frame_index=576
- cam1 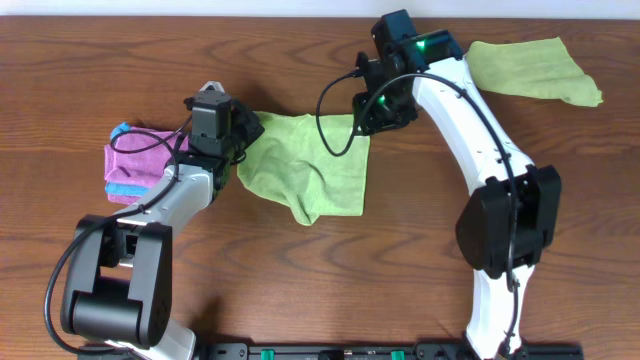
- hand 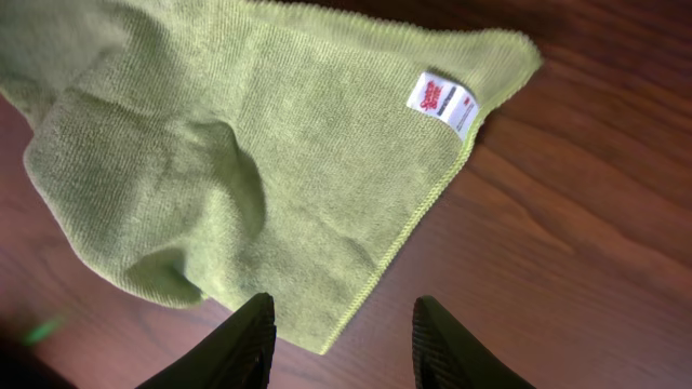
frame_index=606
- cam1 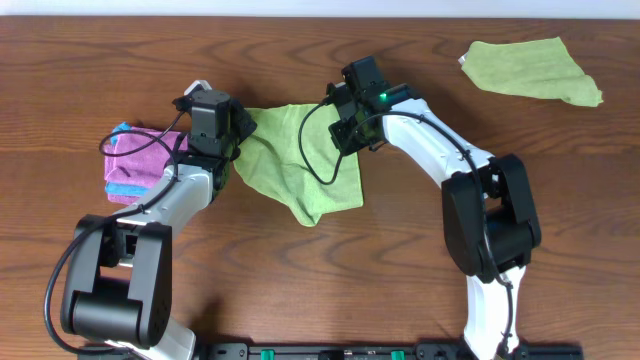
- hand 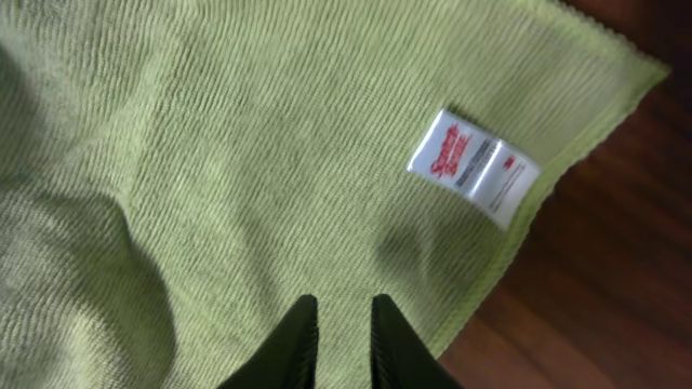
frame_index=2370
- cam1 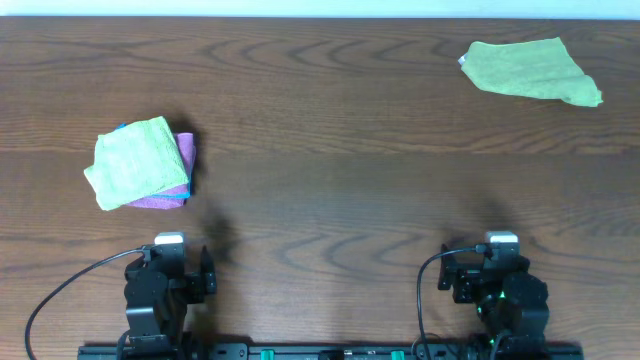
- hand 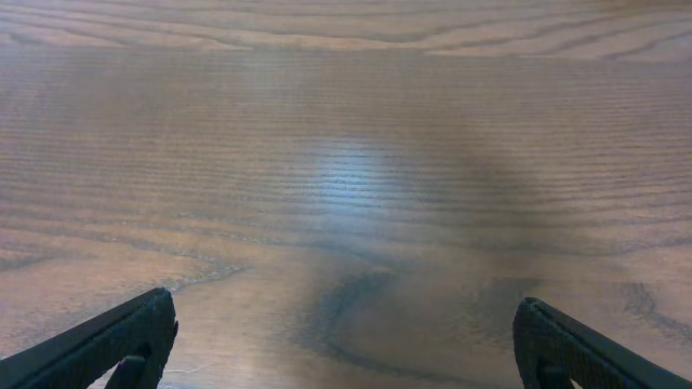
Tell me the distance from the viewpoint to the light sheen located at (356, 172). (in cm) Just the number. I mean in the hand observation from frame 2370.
22.4
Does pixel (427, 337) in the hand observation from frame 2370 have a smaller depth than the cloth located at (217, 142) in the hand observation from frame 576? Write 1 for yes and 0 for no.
1
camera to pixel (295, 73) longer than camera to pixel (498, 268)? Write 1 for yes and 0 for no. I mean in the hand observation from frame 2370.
1
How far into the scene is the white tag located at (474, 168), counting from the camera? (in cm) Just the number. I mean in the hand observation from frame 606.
11.7
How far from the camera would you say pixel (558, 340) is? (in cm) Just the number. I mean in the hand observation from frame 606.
11.9
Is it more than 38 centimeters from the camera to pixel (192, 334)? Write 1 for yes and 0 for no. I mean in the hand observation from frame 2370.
0
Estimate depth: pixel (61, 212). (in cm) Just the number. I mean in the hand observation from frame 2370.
21.0
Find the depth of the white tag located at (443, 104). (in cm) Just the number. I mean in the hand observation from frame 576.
18.2
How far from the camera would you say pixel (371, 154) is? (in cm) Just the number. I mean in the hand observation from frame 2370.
23.1
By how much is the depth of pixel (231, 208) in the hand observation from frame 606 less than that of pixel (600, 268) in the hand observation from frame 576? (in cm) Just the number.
5.6
